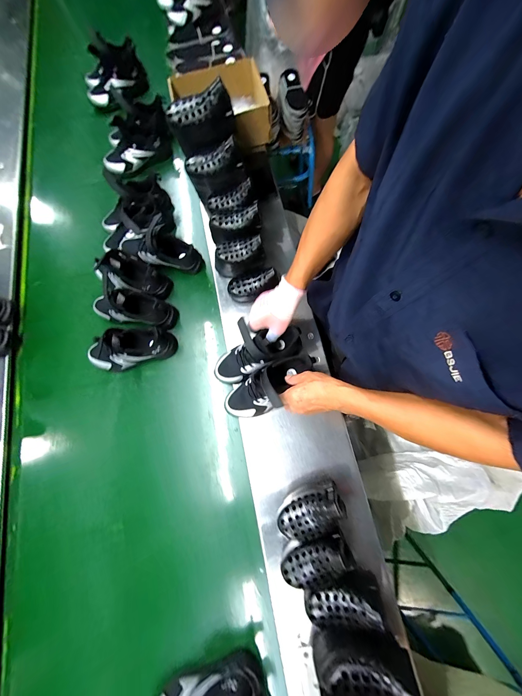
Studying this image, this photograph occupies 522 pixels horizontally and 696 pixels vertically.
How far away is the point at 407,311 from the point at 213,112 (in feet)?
2.152

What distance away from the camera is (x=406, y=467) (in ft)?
3.129

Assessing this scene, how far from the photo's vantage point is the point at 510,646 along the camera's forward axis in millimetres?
1059

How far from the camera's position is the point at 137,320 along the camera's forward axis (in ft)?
2.071

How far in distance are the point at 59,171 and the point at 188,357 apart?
81.1 cm

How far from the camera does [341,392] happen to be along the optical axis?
1.317 feet

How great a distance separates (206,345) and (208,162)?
1.469 ft

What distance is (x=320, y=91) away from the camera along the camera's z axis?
0.983 meters

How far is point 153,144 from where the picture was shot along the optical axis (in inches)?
30.64

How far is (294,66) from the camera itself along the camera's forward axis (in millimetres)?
861

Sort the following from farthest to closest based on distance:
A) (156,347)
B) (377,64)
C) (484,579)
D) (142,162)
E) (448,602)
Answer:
(377,64) → (484,579) → (448,602) → (142,162) → (156,347)

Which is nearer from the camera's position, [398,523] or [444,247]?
[444,247]

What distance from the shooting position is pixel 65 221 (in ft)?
2.665

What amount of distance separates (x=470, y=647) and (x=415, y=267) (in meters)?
1.771

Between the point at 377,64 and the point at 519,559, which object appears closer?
the point at 519,559

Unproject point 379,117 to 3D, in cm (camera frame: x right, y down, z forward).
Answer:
(12.4, -24.2, 25.7)

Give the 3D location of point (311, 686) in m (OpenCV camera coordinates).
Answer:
(0.088, 0.591, 0.427)

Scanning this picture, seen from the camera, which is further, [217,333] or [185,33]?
[185,33]

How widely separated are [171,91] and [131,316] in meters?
0.714

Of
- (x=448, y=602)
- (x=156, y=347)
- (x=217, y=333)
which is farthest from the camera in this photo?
(x=448, y=602)

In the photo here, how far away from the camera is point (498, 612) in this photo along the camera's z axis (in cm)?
112.1

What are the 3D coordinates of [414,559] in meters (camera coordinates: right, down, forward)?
(0.712, 0.980, 1.135)

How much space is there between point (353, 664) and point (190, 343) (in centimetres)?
68.6
